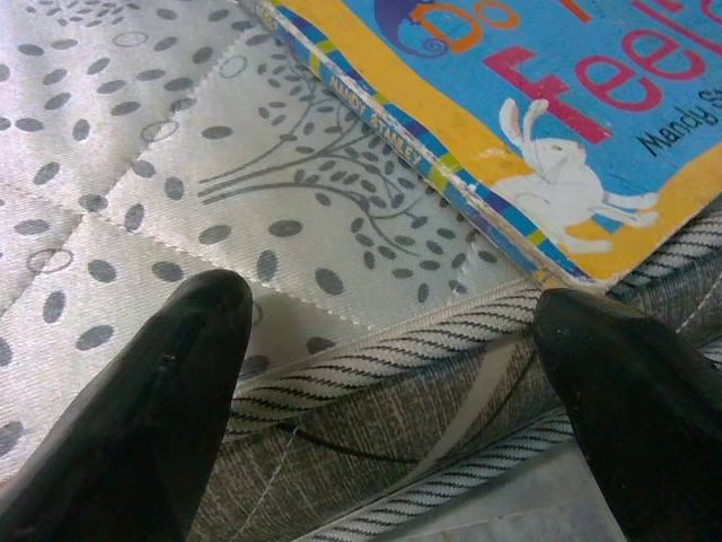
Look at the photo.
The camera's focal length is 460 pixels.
Q1. Estimate the camera's range to the spot at pixel 326,82. (in inches) Roughly is fine. Spell it out.
A1. Six inches

Q2. Tell me which of the spot at pixel 90,41 and the spot at pixel 104,169 sits nearer to the lens.
A2. The spot at pixel 104,169

Q3. Could you check which is nearer to the camera, the spot at pixel 598,31 or the spot at pixel 458,256?
A3. The spot at pixel 458,256

Q4. Could you work out the distance between the spot at pixel 466,97 and the spot at pixel 598,31, in inches? Roughly is fine. Spell it out.
A4. Two inches

